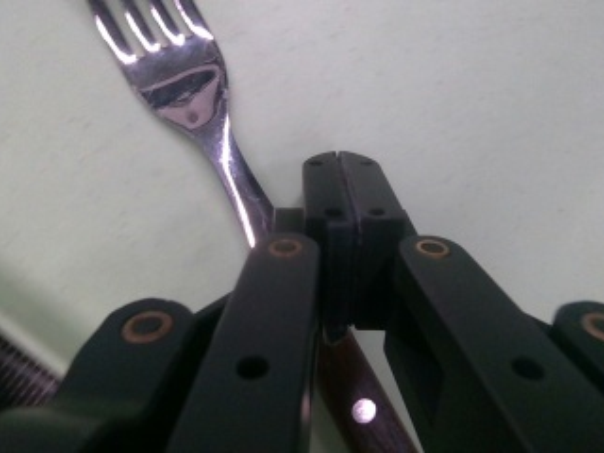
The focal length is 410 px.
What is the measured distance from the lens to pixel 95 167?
0.102 metres

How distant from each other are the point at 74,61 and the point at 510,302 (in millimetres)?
112

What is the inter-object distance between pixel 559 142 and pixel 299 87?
79mm

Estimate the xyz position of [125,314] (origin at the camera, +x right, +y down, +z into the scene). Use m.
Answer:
(-0.028, 0.014, 0.064)

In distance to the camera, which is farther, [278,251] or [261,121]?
[261,121]

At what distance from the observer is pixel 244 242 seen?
4.16 inches

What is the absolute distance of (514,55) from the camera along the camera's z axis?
0.390 feet

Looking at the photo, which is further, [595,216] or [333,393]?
[595,216]

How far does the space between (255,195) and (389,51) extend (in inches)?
2.16

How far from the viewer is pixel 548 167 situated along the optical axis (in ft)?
0.389

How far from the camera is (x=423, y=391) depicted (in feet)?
0.235

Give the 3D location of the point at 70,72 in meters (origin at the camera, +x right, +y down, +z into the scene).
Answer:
(-0.058, -0.039, 0.103)

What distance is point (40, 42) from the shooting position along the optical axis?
0.102 meters

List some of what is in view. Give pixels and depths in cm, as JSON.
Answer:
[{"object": "fork", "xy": [191, 93], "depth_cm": 10.5}, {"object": "green tray", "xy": [520, 121], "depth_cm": 11.8}]

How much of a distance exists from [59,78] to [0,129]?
0.061ft

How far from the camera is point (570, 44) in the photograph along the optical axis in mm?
122

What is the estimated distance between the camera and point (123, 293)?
0.101 m
